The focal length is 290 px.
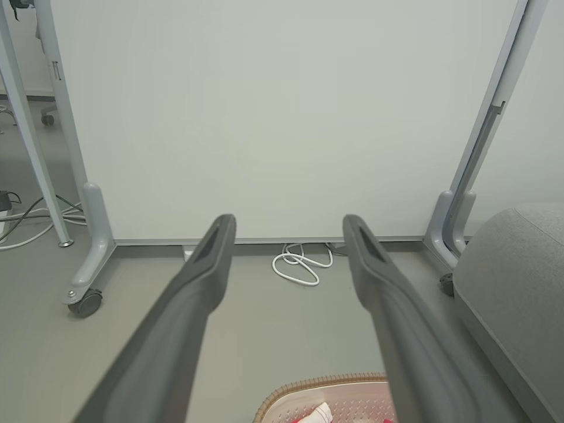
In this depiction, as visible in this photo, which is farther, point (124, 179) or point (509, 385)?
point (124, 179)

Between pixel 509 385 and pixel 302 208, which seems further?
pixel 302 208

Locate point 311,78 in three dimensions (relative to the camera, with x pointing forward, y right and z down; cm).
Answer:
(62.2, 6.6, -29.6)

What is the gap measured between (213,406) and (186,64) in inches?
25.92

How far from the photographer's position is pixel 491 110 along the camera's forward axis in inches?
27.54

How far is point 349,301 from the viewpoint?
74.5 cm

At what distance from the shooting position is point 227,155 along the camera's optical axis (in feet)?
2.288

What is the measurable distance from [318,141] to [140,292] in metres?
0.579

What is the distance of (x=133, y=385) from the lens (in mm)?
56

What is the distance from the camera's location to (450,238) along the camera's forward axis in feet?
2.878

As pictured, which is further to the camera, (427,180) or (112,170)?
(427,180)

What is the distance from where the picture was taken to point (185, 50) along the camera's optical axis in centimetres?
57.6

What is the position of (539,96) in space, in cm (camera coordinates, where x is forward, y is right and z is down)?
(68.0, 67.3, -30.1)

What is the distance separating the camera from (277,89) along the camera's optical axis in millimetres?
630

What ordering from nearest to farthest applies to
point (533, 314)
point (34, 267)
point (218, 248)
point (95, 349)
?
point (218, 248), point (533, 314), point (95, 349), point (34, 267)

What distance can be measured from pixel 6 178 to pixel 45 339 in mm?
1051

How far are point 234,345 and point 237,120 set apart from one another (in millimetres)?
496

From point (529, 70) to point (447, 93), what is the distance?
0.220 meters

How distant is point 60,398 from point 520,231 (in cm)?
88.1

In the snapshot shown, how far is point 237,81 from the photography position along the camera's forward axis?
2.015 feet

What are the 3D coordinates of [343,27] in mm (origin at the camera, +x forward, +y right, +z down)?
(575, 128, -386)

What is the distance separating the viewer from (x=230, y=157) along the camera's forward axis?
700 mm

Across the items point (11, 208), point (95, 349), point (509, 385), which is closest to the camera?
point (509, 385)
